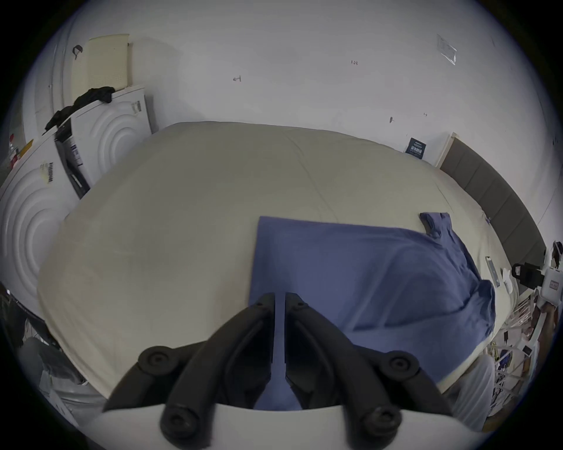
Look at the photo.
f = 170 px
closer to camera (the spot at pixel (234, 327) vs the spot at pixel (214, 284)): The spot at pixel (234, 327)
distance camera to the spot at pixel (230, 221): 305 mm
nearest to cam (the spot at pixel (154, 145)|the spot at pixel (149, 254)): The spot at pixel (149, 254)
estimated depth of the spot at pixel (366, 185): 447 mm
the spot at pixel (267, 269) depth: 246 mm
line length the spot at pixel (366, 185) to the spot at pixel (149, 254): 561 mm
